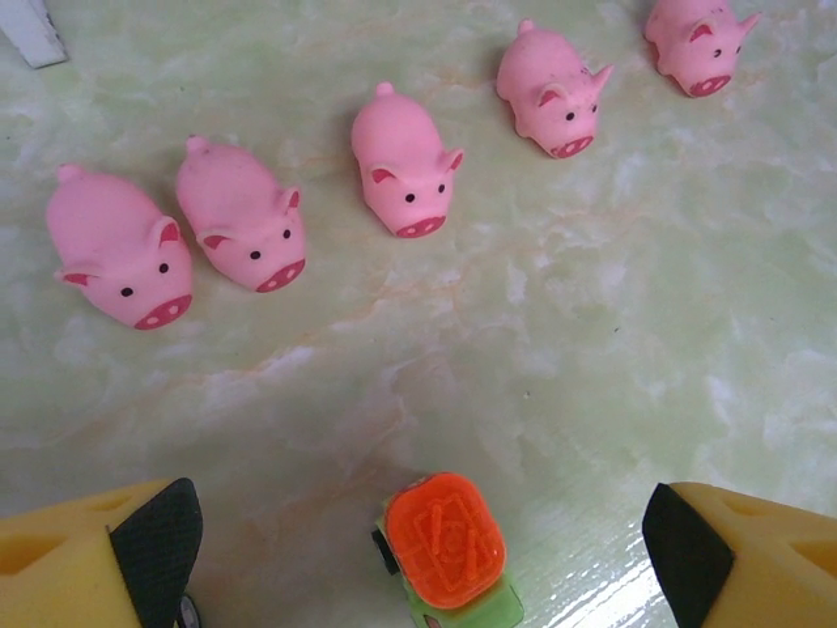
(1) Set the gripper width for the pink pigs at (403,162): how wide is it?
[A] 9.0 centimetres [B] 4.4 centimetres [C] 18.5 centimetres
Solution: B
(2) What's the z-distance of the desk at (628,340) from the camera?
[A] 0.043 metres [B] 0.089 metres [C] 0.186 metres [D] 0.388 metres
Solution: C
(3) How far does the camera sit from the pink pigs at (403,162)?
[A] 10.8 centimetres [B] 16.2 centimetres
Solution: B
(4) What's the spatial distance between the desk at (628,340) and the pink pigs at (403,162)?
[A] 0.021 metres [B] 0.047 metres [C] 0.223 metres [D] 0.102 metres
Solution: D
